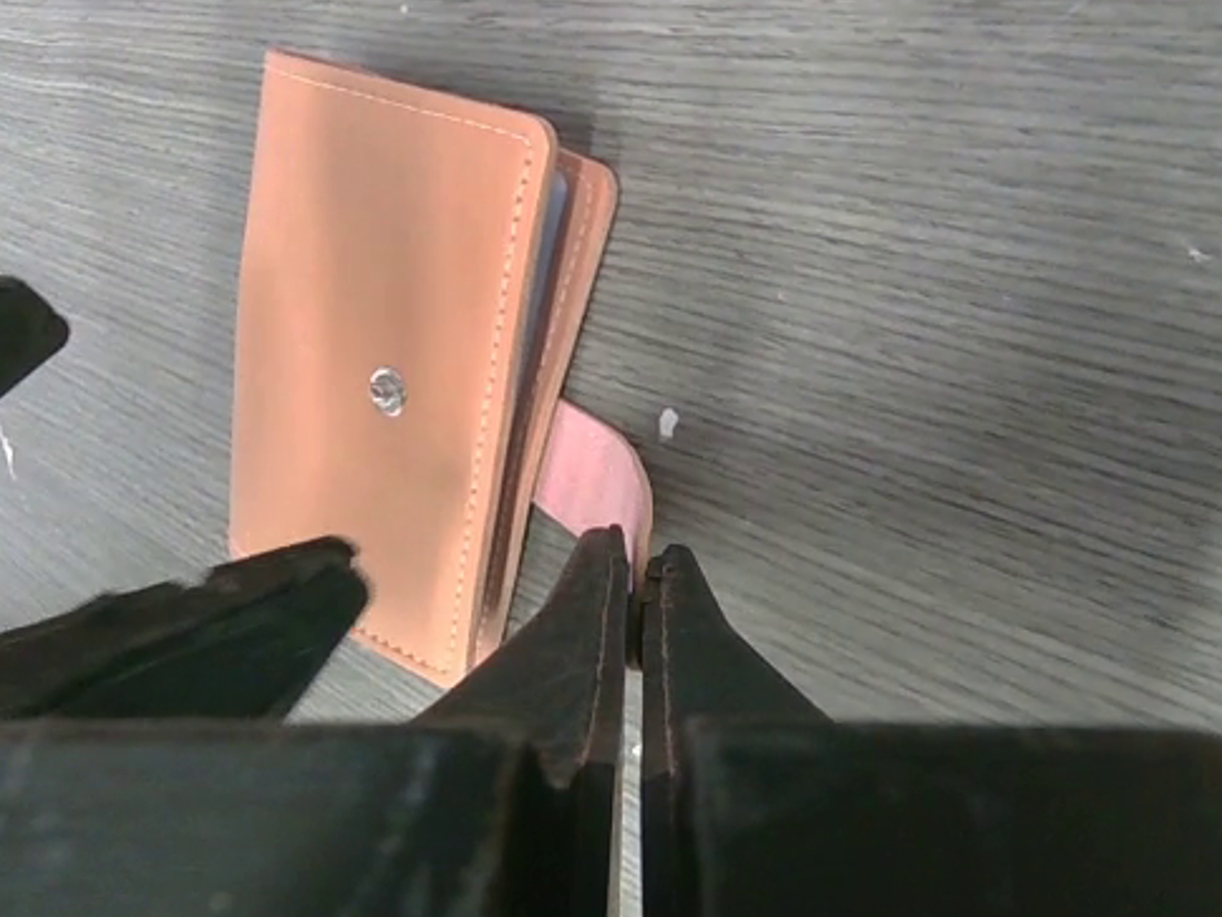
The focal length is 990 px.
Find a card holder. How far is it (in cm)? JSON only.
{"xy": [391, 414], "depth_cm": 17.9}
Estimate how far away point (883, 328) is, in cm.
14.0
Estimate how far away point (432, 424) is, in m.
0.174
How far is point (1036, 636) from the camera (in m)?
0.134
